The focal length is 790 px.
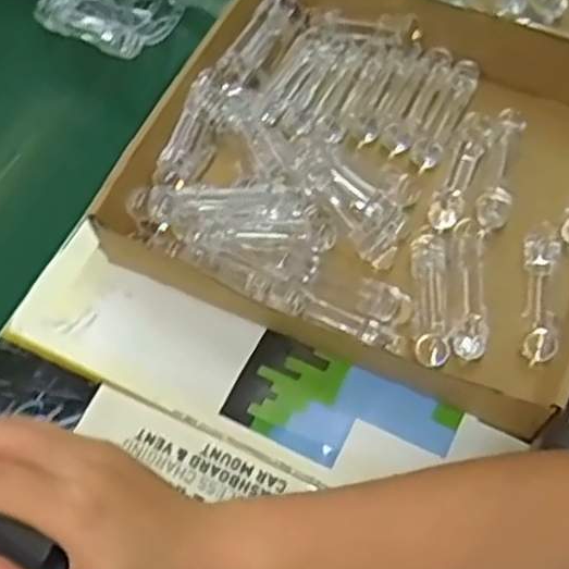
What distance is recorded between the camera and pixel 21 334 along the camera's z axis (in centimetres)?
51.8

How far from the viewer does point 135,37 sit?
0.62 meters

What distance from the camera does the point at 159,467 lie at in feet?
1.57

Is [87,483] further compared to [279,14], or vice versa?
[279,14]

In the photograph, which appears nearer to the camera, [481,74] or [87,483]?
[87,483]

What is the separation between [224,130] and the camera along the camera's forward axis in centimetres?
57.7

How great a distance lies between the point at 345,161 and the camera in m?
0.56

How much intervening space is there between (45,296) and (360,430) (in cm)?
22.7

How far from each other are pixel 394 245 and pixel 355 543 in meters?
0.22

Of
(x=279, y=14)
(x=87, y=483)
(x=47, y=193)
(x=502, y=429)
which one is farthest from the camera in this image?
(x=47, y=193)

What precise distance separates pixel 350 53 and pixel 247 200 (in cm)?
16.9

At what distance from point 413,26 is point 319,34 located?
7.6 centimetres

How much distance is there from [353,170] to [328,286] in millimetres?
100

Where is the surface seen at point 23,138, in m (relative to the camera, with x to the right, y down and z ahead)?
(-0.275, -0.153, 0.825)

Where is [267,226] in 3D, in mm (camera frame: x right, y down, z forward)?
(-12, -37, 512)

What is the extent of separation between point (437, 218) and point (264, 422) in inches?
7.48

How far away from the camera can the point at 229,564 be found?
358mm

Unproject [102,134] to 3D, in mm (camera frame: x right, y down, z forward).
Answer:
(-185, -153, 801)

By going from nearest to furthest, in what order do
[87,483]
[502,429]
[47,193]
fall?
[87,483], [502,429], [47,193]

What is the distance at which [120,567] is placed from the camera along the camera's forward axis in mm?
334

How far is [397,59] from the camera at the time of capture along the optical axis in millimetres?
609

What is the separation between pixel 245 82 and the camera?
0.60 m

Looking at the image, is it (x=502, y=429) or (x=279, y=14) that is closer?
(x=502, y=429)
